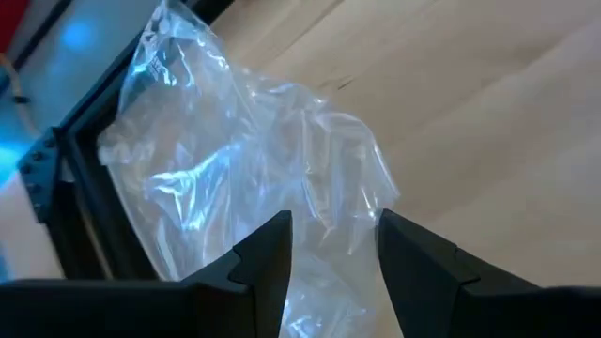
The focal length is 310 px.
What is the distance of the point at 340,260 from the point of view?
17.4 cm

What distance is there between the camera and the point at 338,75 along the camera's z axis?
6.84 inches

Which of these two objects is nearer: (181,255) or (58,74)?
(181,255)

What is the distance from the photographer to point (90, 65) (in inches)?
10.36

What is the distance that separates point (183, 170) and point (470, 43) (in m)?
0.19

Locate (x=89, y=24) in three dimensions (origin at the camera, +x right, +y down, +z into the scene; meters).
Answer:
(-0.187, -0.128, 0.264)

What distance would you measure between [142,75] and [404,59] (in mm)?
189

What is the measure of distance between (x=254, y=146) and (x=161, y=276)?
0.411ft

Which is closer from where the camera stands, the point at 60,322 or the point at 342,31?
the point at 60,322

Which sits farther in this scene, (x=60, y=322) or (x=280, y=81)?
(x=280, y=81)

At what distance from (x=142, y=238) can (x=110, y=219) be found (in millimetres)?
30

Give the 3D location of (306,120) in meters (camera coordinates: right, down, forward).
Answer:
(0.002, -0.030, 0.181)

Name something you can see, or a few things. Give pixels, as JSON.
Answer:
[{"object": "crumpled clear plastic bag", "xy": [235, 178]}]

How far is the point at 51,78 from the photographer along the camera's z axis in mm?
289

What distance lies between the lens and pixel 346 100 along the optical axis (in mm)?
172

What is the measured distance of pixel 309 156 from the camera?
179 mm

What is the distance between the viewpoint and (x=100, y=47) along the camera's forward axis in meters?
0.26

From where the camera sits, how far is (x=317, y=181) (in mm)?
177
